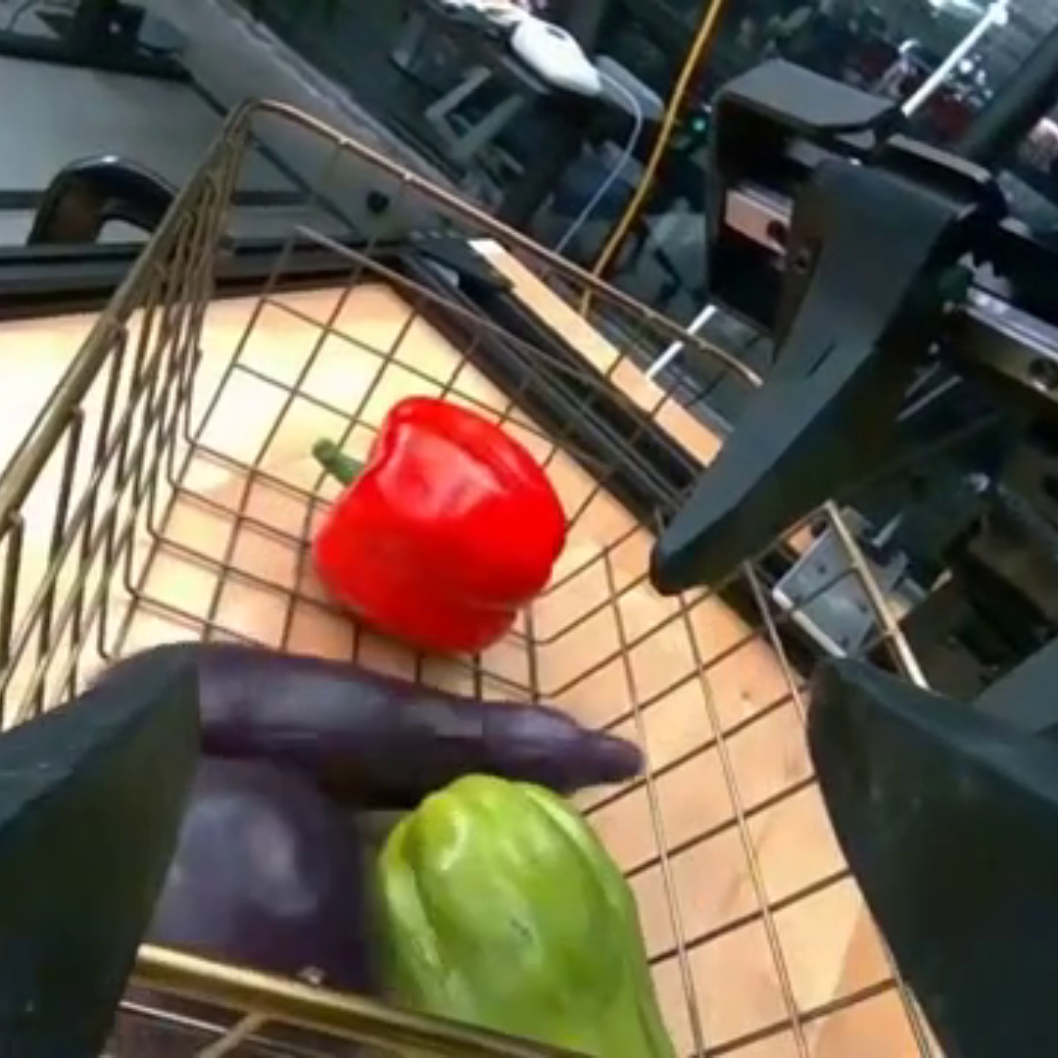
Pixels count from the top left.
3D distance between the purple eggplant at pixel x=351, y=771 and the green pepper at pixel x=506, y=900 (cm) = 4.9
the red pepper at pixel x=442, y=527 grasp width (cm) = 7.1
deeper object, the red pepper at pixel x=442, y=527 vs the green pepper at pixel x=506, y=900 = red pepper
